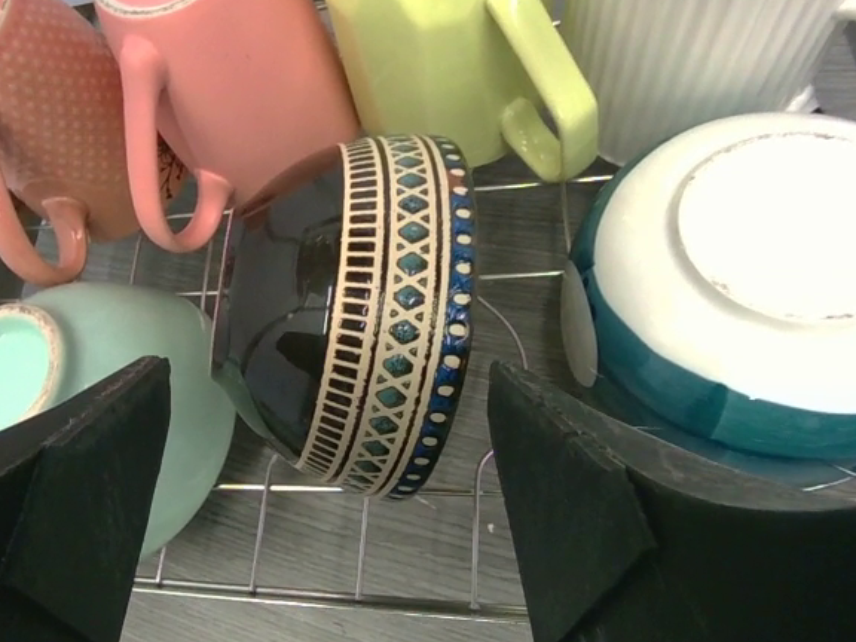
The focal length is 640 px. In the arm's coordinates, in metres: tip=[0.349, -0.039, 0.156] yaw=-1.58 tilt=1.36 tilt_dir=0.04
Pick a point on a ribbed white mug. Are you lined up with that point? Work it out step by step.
Ribbed white mug: at (703, 20)
Spot straight below the gripper: (329, 378)
Gap right in the picture: about 0.105 m
Gap up in the picture: about 0.096 m
Picture right, in the arm's axes = (cos(yaw), sin(yaw)) = (cos(-1.58), sin(-1.58)) = (-0.009, -1.000)
Picture up, in the arm's axes = (-sin(yaw), cos(yaw)) = (1.000, -0.009)
Move = gap right * picture right + gap up * picture up = 0.105 * (-0.009, -1.000) + 0.096 * (1.000, -0.009) = (0.095, -0.106) m
New position = tip + move = (0.349, -0.039) + (0.095, -0.106) = (0.444, -0.145) m
Distance to move = sqrt(0.095^2 + (-0.106)^2) = 0.142 m
Lined up (within 0.02 m)? 0.142 >= 0.02, so no
